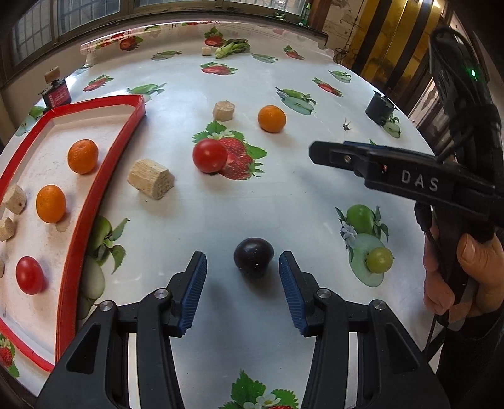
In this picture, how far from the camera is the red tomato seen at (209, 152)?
The depth is 6.3 in.

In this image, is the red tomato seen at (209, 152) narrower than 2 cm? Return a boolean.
False

